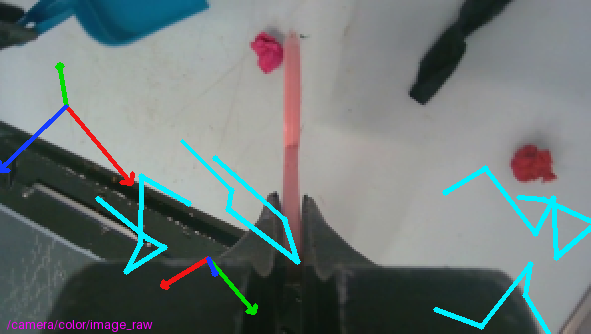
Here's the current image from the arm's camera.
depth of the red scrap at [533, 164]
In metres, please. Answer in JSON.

{"value_m": 0.273}

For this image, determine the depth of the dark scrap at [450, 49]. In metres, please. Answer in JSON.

{"value_m": 0.286}

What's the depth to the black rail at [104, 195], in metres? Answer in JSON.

{"value_m": 0.452}

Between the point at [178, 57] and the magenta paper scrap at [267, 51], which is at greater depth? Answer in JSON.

{"value": "point at [178, 57]"}

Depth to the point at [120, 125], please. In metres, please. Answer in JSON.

{"value_m": 0.423}

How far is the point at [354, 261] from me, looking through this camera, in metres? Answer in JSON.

{"value_m": 0.077}

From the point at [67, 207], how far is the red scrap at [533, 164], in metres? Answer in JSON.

{"value_m": 0.617}

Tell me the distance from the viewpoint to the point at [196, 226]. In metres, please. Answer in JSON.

{"value_m": 0.418}

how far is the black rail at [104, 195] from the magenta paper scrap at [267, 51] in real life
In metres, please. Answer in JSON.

{"value_m": 0.334}

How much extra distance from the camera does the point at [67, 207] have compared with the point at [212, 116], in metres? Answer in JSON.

{"value_m": 0.089}

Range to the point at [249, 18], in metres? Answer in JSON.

{"value_m": 0.348}

